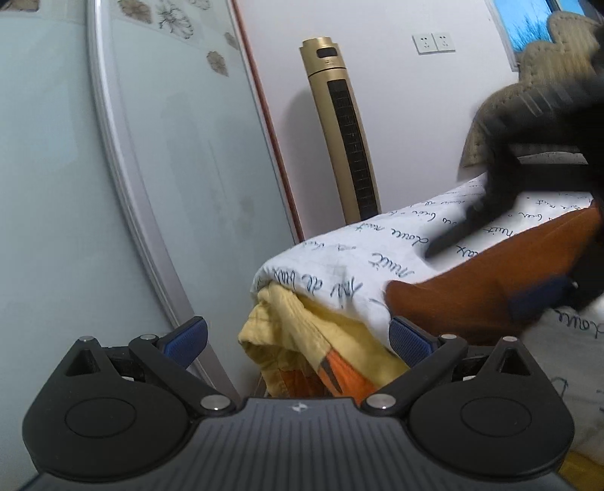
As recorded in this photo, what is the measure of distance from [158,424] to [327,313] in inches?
7.28

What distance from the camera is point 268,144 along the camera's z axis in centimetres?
103.1

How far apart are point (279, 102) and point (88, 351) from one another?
1147 mm

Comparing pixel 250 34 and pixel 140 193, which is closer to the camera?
pixel 140 193

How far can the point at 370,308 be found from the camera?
0.629 feet

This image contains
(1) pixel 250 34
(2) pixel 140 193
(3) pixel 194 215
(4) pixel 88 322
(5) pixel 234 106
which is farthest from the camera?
(1) pixel 250 34

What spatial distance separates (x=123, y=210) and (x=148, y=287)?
12.5 cm

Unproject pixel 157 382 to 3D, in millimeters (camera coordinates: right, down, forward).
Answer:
(-41, 39, 69)

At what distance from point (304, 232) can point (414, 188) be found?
50.1 centimetres

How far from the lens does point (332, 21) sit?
33.90 inches

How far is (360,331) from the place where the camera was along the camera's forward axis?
0.20 m

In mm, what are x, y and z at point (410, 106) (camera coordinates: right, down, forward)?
(439, -564, 939)

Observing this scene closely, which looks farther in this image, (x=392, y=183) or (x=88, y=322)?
(x=392, y=183)

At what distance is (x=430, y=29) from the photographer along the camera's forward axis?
79.3cm

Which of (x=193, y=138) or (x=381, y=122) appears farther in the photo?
(x=381, y=122)

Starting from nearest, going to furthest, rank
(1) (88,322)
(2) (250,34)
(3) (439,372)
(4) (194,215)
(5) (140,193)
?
(3) (439,372)
(1) (88,322)
(5) (140,193)
(4) (194,215)
(2) (250,34)

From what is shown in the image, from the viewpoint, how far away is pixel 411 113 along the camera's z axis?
37.39 inches

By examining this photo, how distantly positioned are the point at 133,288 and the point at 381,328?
35.0cm

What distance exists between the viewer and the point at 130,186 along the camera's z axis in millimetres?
345

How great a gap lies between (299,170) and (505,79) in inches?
40.13

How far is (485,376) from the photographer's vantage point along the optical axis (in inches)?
2.37

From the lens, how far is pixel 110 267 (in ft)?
1.07

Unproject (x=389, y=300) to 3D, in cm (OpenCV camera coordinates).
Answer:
(6.5, 3.5, 19.4)
